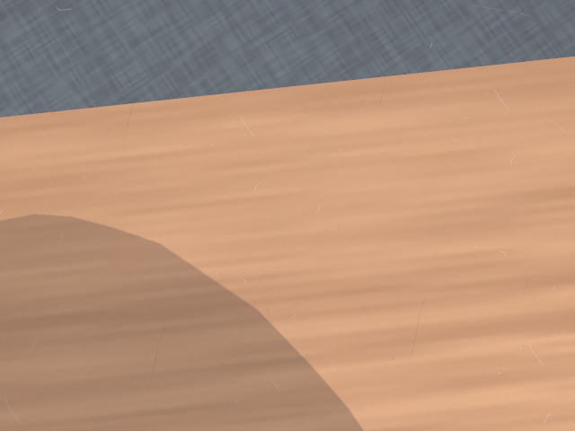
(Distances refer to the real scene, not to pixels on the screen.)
pixel (437, 330) distance from pixel (542, 365):
2.2 centimeters
pixel (437, 330) depth estimate:
28.5 centimeters
pixel (448, 358) depth:
28.4 centimeters
camera depth of pixel (542, 365):
28.3 centimeters
pixel (166, 285) range from camera:
28.7 centimeters
pixel (190, 321) camera distance:
28.5 centimeters
pixel (217, 188) z-depth:
29.0 centimeters
